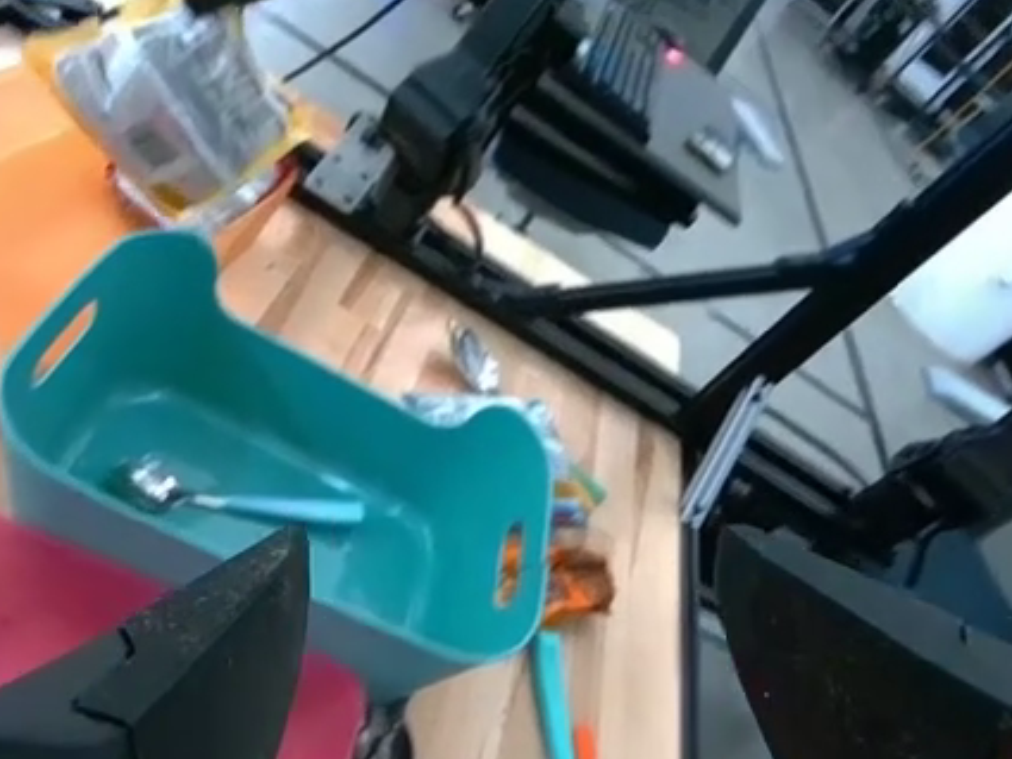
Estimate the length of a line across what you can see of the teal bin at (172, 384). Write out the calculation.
True size: about 28.1 cm
Edge pixels: (27, 337), (545, 599)
Size in the image = sqrt((545 - 27)^2 + (599 - 337)^2) = 580 px
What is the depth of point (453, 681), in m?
0.485
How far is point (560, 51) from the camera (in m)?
1.033
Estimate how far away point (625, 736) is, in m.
0.524
